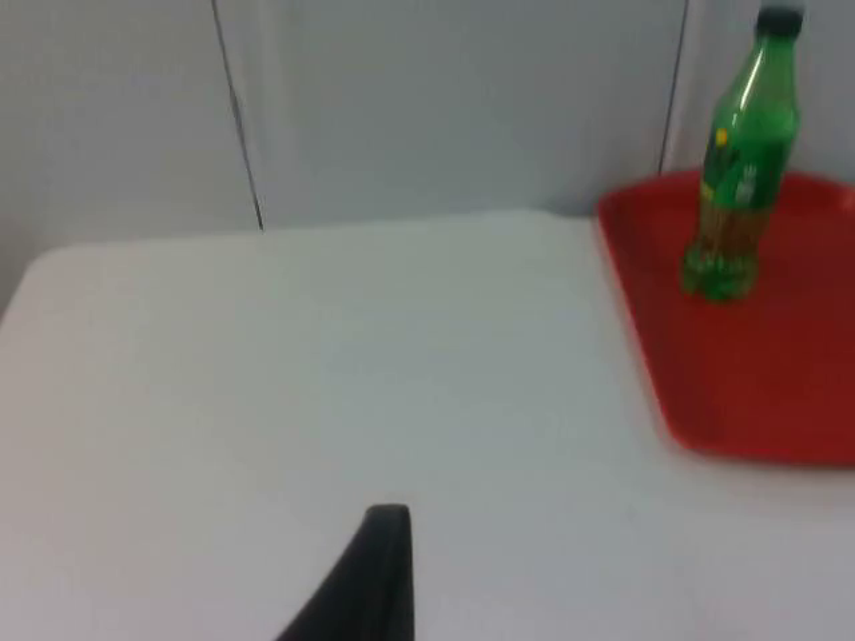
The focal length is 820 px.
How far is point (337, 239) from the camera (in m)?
0.779
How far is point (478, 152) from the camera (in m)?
0.770
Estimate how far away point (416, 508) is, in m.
0.528
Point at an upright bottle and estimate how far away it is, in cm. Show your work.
Pixel: (738, 160)
Edge pixels: (707, 143), (785, 161)
Size in the image = sqrt((785 - 707)**2 + (161 - 143)**2) = 80 px
Real size ~ 5.6 cm
Depth = focal length * real size / size in the image = 820 * 5.6 / 80 = 57.4 cm
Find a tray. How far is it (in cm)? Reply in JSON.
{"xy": [762, 362], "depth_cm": 62.7}
